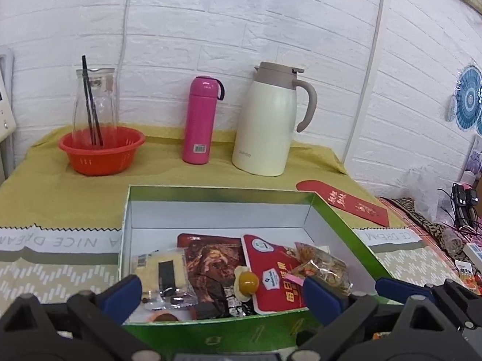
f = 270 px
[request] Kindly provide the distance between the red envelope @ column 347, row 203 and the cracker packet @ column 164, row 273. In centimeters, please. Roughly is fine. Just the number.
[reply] 44
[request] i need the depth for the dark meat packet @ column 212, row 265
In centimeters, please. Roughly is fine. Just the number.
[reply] 31
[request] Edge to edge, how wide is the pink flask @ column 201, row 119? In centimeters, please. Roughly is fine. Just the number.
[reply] 6
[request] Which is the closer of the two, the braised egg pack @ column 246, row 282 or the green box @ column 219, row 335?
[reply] green box
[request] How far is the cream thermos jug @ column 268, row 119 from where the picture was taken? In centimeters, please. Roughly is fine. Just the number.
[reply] 56
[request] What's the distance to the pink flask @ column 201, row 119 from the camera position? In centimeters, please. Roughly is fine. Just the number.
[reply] 57
